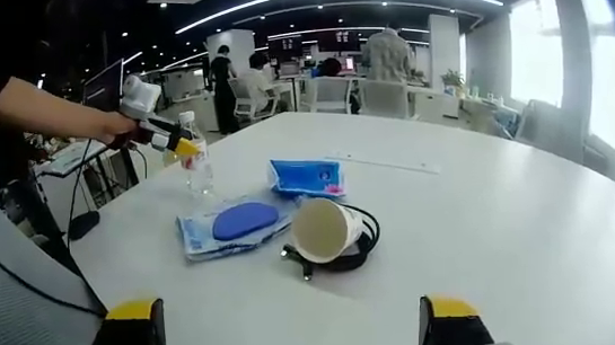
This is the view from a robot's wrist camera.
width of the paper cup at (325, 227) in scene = 72 mm
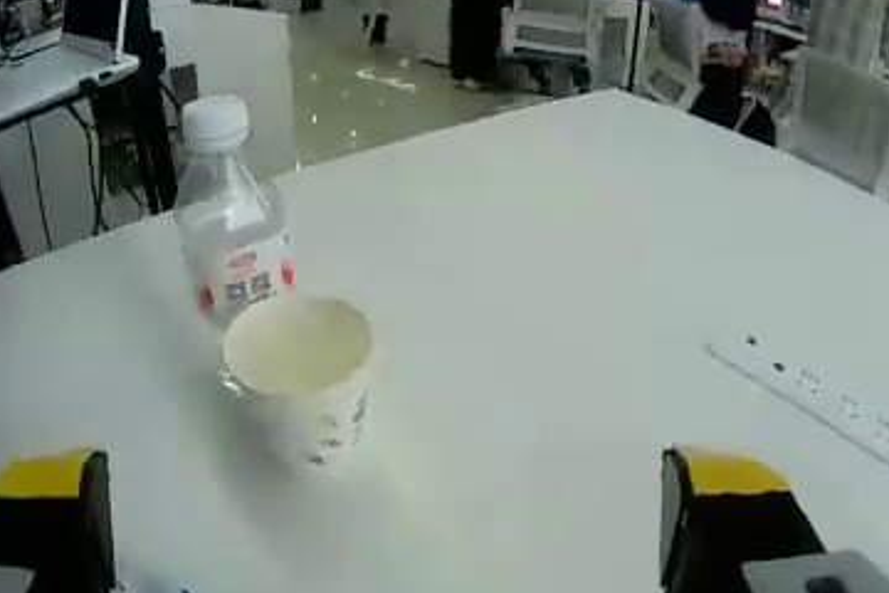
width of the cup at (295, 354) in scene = 66 mm
